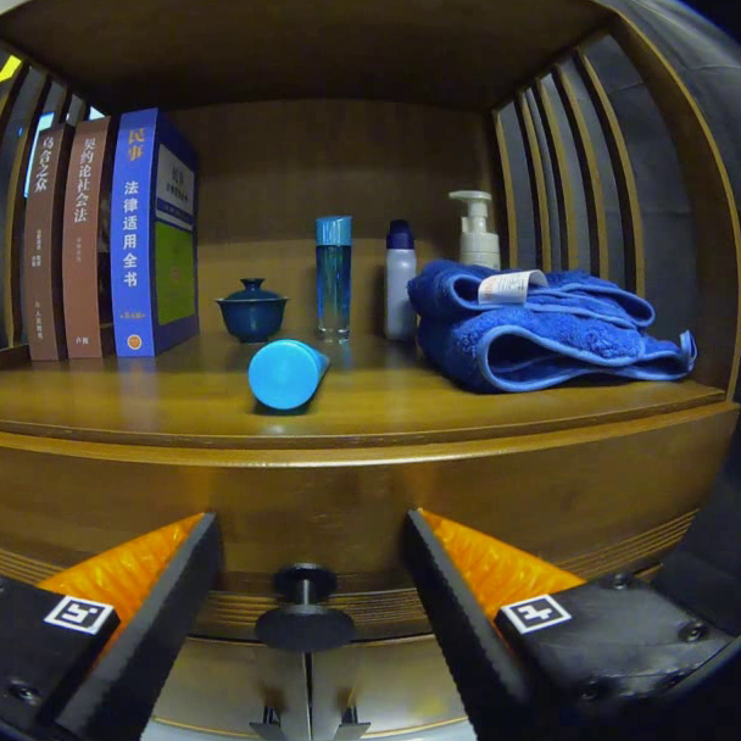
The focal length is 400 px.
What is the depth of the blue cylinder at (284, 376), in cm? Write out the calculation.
Real size ~ 3.3 cm
Edge pixels: (250, 360), (316, 391)
Apparent size = sqrt((316 - 250)**2 + (391 - 360)**2) = 73 px
Depth = focal length * real size / apparent size = 400 * 3.3 / 73 = 18.1 cm
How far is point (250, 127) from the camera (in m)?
0.437
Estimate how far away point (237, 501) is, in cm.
13.7
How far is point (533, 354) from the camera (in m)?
0.196
